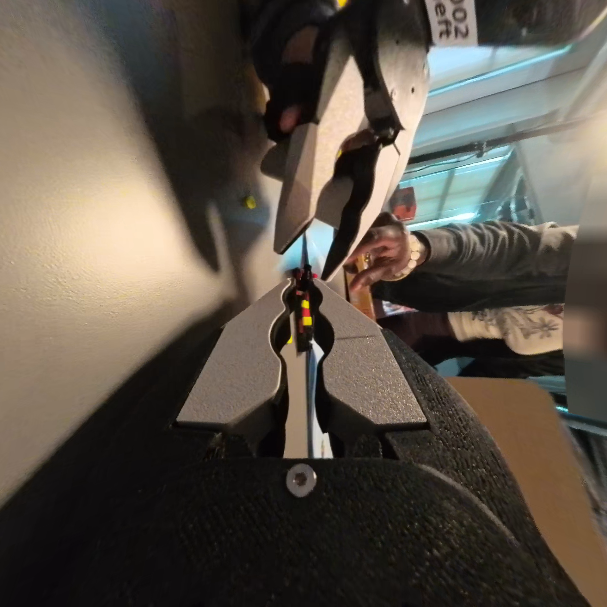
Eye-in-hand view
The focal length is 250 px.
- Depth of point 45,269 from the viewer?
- 0.064 m
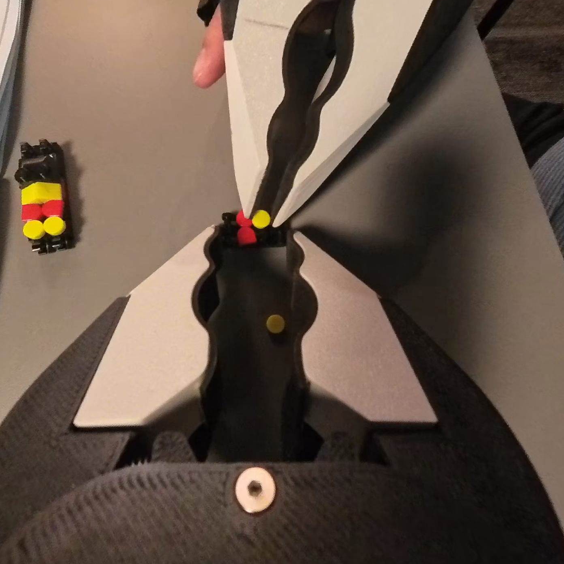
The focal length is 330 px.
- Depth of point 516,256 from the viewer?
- 0.172 m
